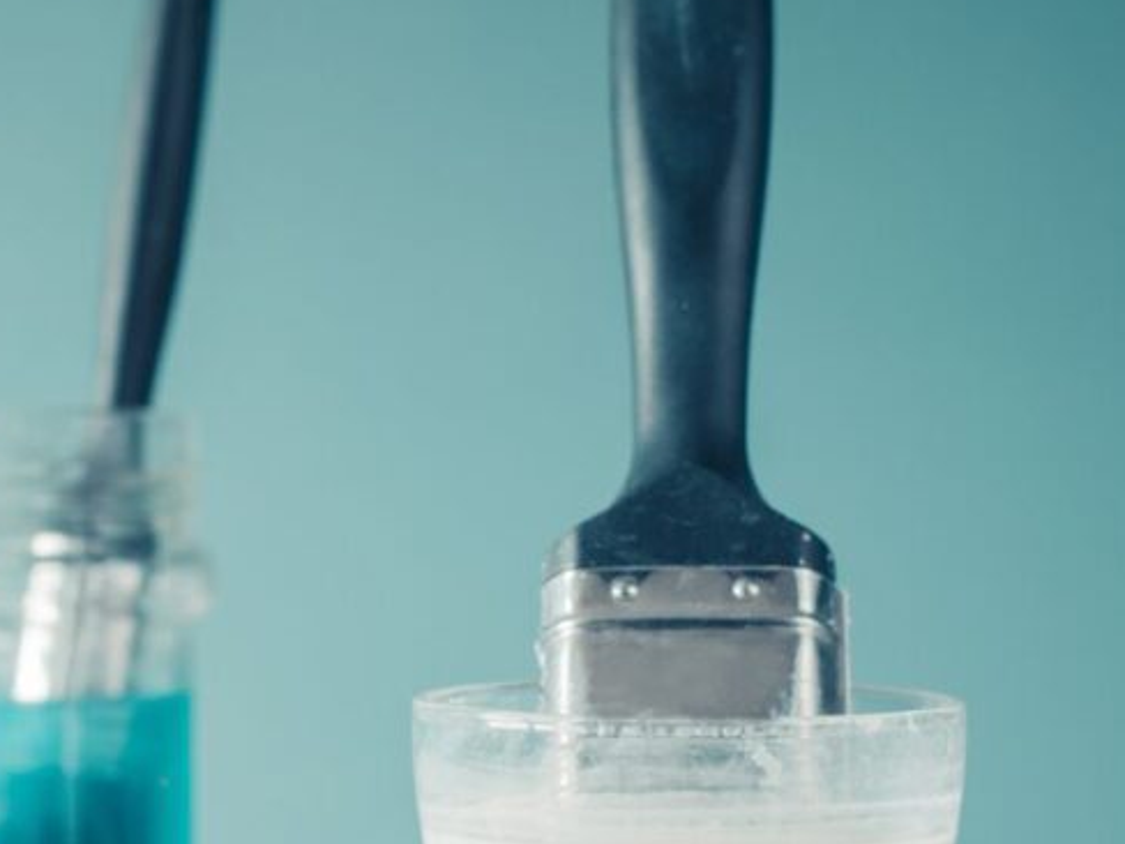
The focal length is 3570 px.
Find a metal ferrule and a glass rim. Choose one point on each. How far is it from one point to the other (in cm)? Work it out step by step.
Metal ferrule: pixel (692, 642), depth ≈ 50.8 cm
Glass rim: pixel (678, 727), depth ≈ 49.9 cm
Difference across the image ≈ 1.2 cm
Depth difference = 50.8 - 49.9 = 0.9 cm
Straight-line distance = √(difference across the image² + depth difference²) = √(1.2² + 0.9²) = 1.5 cm
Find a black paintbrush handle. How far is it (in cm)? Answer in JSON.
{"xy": [162, 155], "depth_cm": 65.2}
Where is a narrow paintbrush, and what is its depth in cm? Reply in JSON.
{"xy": [127, 358], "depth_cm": 65.3}
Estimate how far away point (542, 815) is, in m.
0.507
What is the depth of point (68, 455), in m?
0.658
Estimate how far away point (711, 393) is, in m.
0.519
